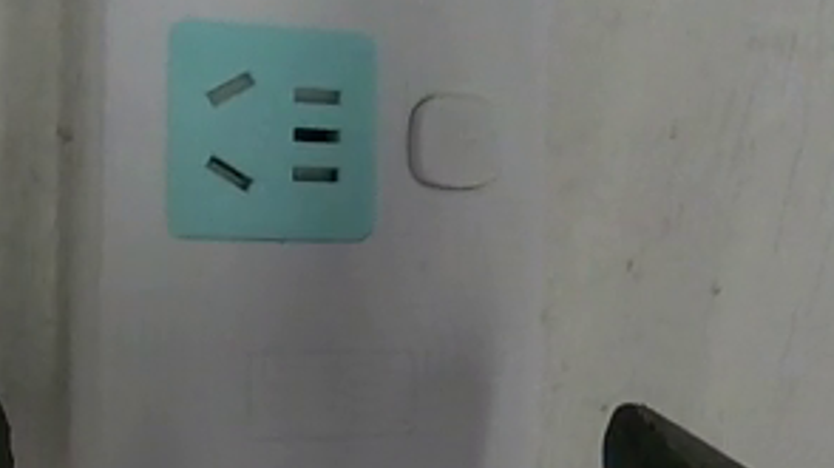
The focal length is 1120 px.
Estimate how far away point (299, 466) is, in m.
0.180
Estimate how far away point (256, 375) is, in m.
0.177
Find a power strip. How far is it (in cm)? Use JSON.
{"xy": [307, 310], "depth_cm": 17.9}
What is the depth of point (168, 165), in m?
0.172
